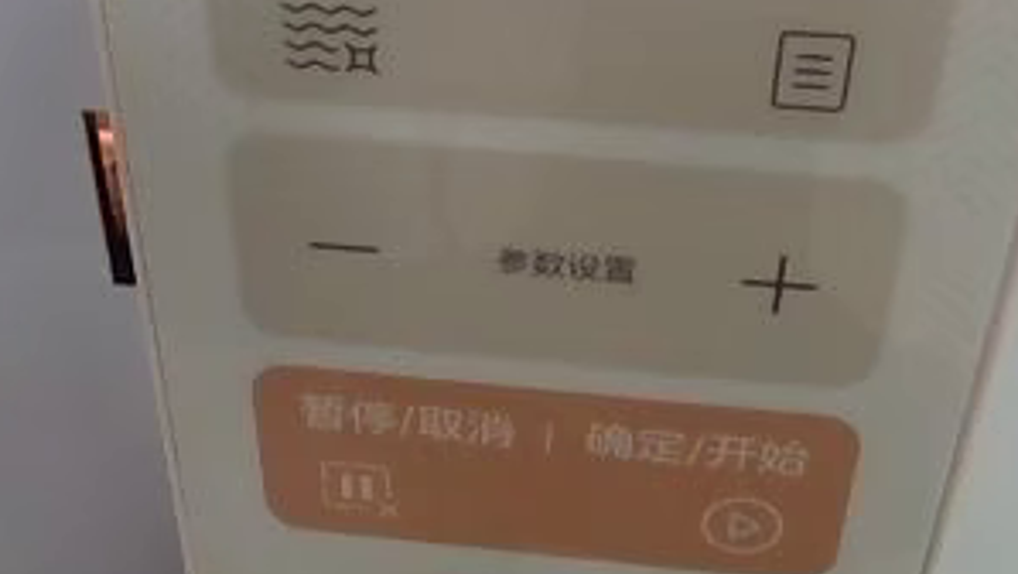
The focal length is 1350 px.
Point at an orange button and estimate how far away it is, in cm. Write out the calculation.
Location: (462, 466)
Edges: (262, 447), (850, 502)
Size in the image = sqrt((850 - 262)^2 + (502 - 447)^2) = 591 px
Real size ≈ 5.9 cm
Depth = focal length * real size / size in the image = 1350 * 5.9 / 591 = 13.5 cm
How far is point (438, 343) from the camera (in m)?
0.13
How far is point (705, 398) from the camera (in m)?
0.12
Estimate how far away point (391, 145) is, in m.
0.12
